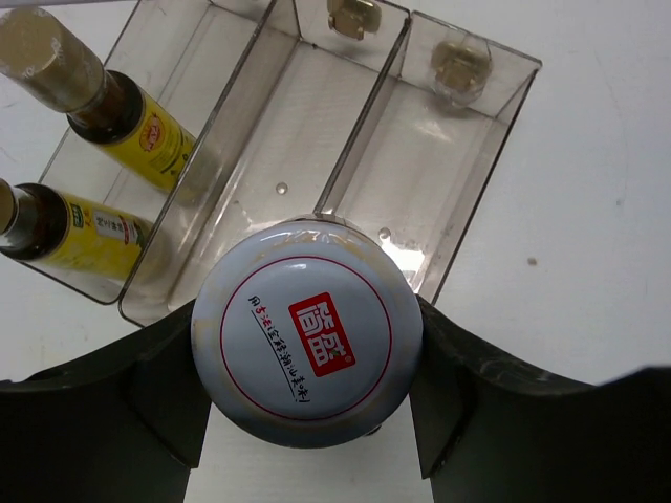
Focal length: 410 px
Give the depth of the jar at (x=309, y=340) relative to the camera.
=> 11.3 cm.
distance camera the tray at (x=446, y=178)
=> 28.7 cm.
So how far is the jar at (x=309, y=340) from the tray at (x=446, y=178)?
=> 20.9 cm.
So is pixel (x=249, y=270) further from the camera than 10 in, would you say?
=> No.
